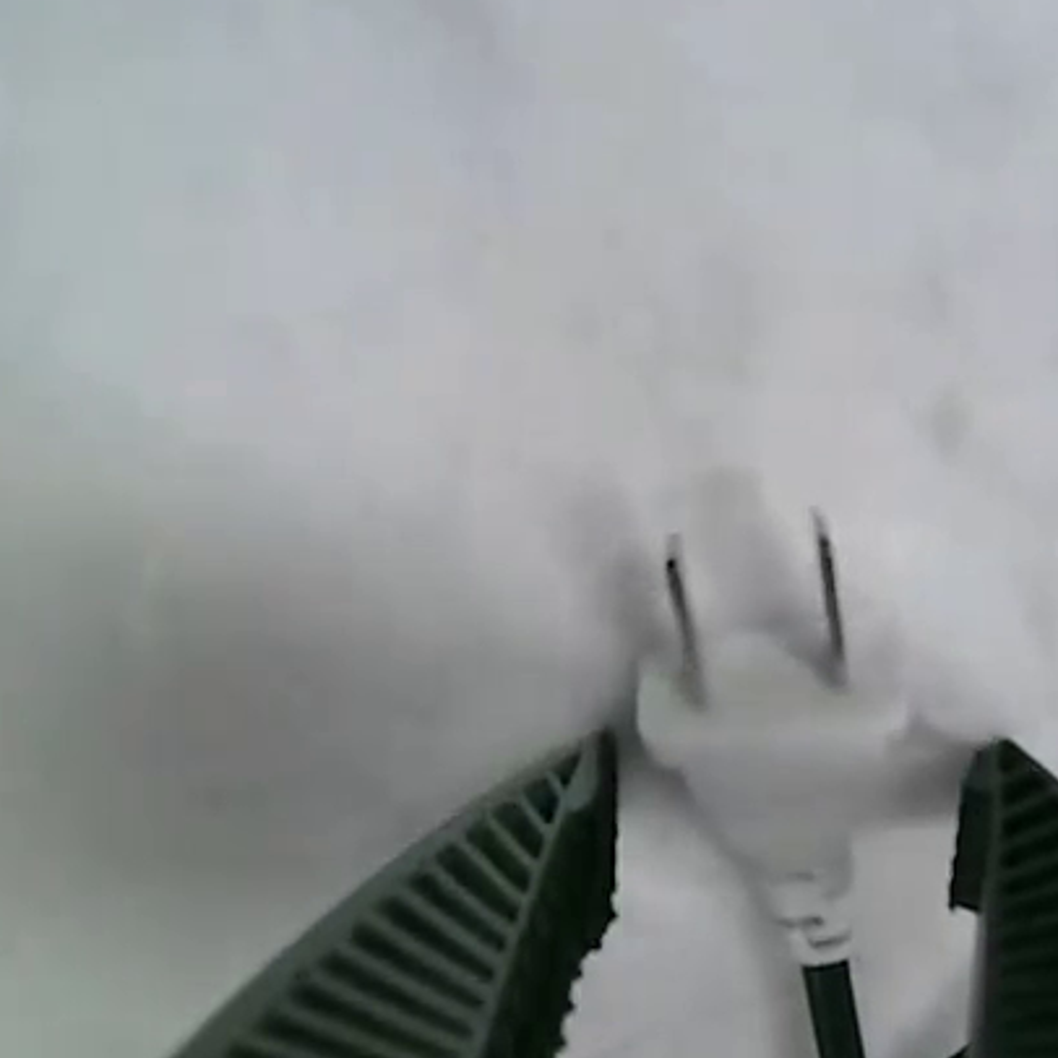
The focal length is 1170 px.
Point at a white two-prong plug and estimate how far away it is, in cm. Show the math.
Pixel: (780, 743)
Opposite edges: (685, 783), (889, 690)
Apparent span = √((889 − 685)² + (783 − 690)²) = 224 px
Real span ≈ 2.4 cm
Depth = focal length × real span / apparent span = 1170 × 2.4 / 224 = 12.5 cm
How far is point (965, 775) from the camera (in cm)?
12.8
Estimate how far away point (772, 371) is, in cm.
10.8
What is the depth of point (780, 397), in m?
0.11
